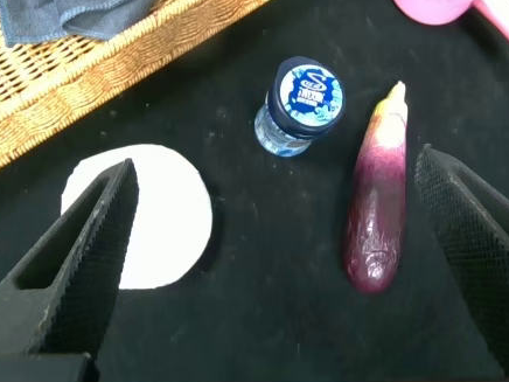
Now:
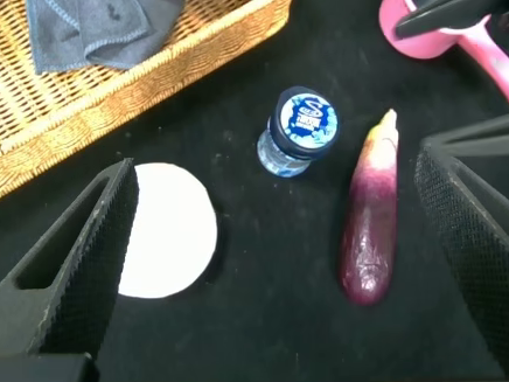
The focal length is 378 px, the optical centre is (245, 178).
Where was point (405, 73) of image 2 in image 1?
[416, 40]
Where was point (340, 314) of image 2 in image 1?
[343, 302]
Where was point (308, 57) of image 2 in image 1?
[310, 24]
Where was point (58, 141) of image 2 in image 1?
[35, 122]
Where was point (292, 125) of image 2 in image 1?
[293, 101]
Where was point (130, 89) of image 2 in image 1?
[111, 62]
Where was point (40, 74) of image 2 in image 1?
[12, 46]
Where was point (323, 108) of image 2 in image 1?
[327, 80]
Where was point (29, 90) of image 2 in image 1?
[1, 65]
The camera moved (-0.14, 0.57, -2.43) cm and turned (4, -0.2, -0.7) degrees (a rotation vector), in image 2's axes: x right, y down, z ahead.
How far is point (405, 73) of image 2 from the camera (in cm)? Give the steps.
Same point in image 1: (416, 40)
Lens distortion: small
Corrected for the turn = (416, 40) rotated by (-4, 0.2, 0.7) degrees = (415, 71)
Disparity in x = 415 - 405 = 10 px
Pixels from centre = 415 - 245 = 170 px
Depth = (focal length × move right - pixels from centre × move ahead) / disparity = (378 × (-0.14) - 170 × (-2.43)) / 10 = (-52.92 - (-413.1)) / 10 = 360.18 / 10 = 36.0 cm
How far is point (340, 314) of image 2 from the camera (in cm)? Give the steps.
Same point in image 1: (343, 302)
Lens distortion: small
Corrected for the turn = (343, 302) rotated by (-4, 0.2, 0.7) degrees = (345, 333)
Disparity in y = 333 - 314 = 19 px
Pixels from centre = 333 - 178 = 155 px
Depth = (focal length × move down - pixels from centre × move ahead) / disparity = (378 × 0.57 - 155 × (-2.43)) / 19 = (215.46 - (-376.65)) / 19 = 592.11 / 19 = 31.2 cm
